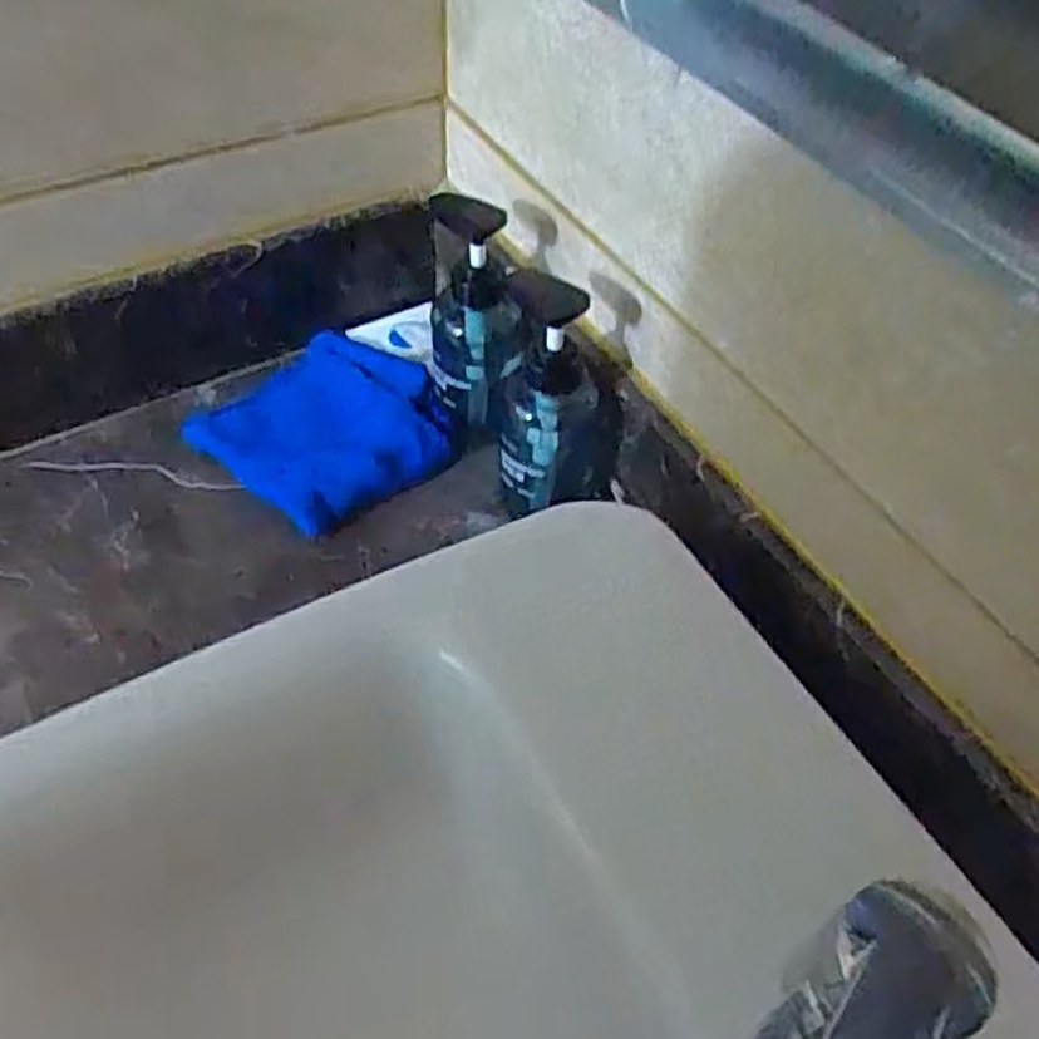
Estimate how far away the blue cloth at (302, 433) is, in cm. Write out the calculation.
Edge pixels: (240, 485), (425, 366)
Physical size ≈ 15.7 cm
Size in the image = √((425 - 240)² + (485 - 366)²) = 220 px
Focal length ≈ 960 px
Distance = focal length × physical size / size in the image = 960 × 15.7 / 220 = 68.5 cm
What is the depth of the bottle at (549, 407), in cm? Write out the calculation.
Edge pixels: (535, 268), (522, 517)
Physical size ≈ 15.7 cm
Size in the image = √((535 - 522)² + (517 - 268)²) = 249 px
Distance = focal length × physical size / size in the image = 960 × 15.7 / 249 = 60.5 cm
